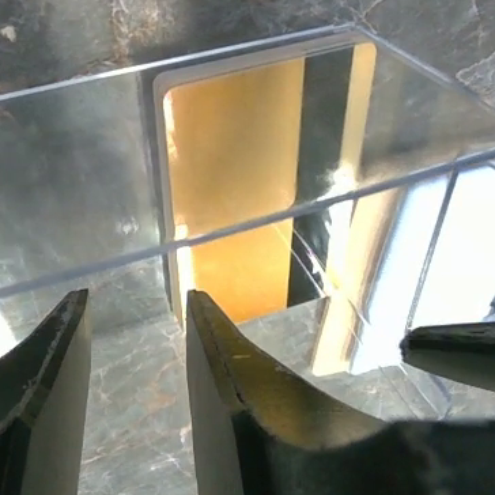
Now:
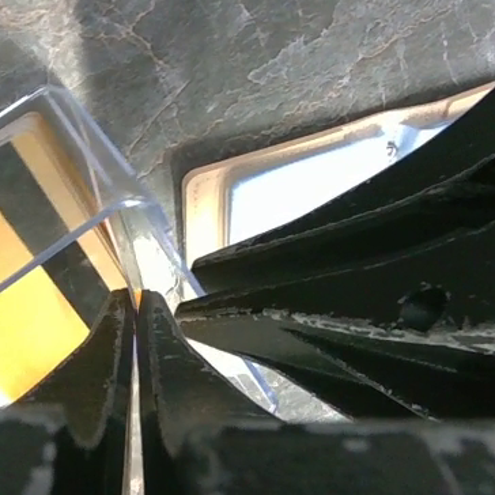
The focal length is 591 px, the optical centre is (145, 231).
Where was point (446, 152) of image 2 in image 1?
moved
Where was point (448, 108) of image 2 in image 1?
out of view
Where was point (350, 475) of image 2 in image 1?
on the gripper
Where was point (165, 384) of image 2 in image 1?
on the gripper
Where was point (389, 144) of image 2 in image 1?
out of view
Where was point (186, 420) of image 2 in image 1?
on the gripper
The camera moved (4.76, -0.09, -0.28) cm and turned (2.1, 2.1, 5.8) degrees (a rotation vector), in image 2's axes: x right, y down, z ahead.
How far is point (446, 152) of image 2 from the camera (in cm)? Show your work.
Match in image 1: it moved, so can't triangulate
Depth ≈ 11.0 cm
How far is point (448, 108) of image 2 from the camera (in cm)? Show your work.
Match in image 1: out of view, so can't triangulate
Depth ≈ 20.8 cm
